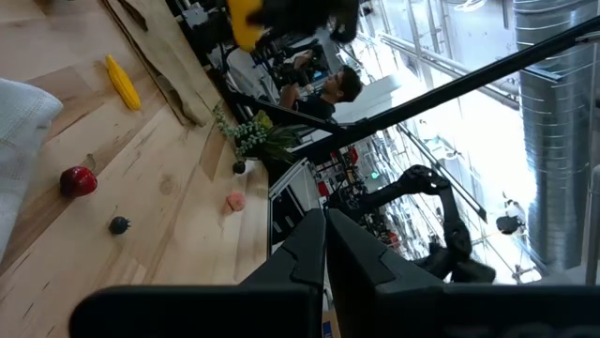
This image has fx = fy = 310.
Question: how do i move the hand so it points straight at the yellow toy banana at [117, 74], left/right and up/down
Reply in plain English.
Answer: 221 mm to the left and 42 mm up in the gripper frame.

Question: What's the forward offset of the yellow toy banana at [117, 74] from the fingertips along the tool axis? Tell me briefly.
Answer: Something like 263 mm.

